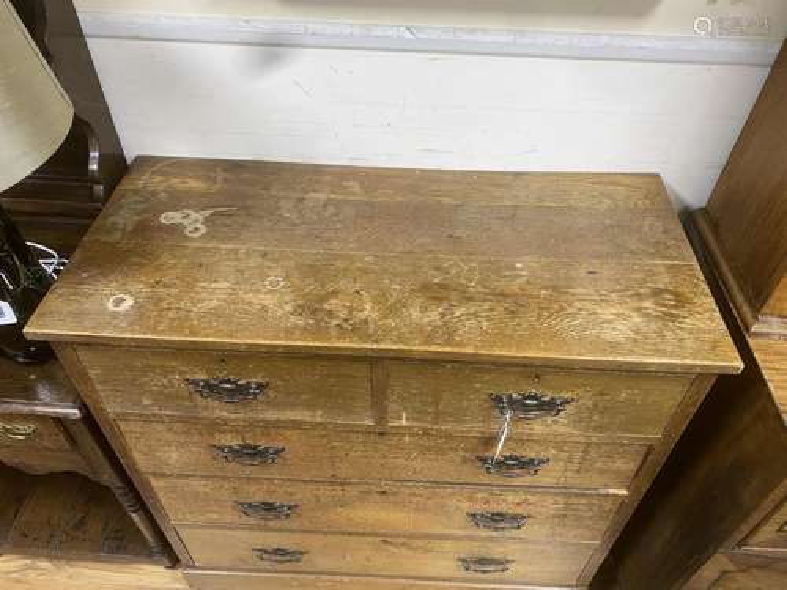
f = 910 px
In this picture, how far from the camera is the third drawer at pixel x=378, y=457?
1) 0.99 metres
2) 1.66 metres
-> 2)
In this picture, how far from the camera is the wooden top surface at pixel x=392, y=265?
1) 0.71 metres
2) 1.56 metres
3) 3.40 metres
-> 2)
In this picture, how far from the camera is the white string tag at pixel x=502, y=435?
1) 3.31 metres
2) 1.56 metres
-> 2)
In this picture, how far from the camera is the point at x=493, y=258?
1) 5.83 metres
2) 3.03 metres
3) 1.57 metres
-> 3)
In this picture, how far from the camera is the point at x=767, y=485?
1) 0.70 metres
2) 6.84 metres
3) 3.21 metres
4) 1.50 metres
-> 4)
In this picture, how far from the camera is the point at x=638, y=387?
1) 0.89 metres
2) 1.47 metres
-> 2)
Quick one: depth of the point at x=688, y=27?
1) 0.34 metres
2) 0.16 metres
3) 0.74 metres
4) 1.60 metres
-> 4)
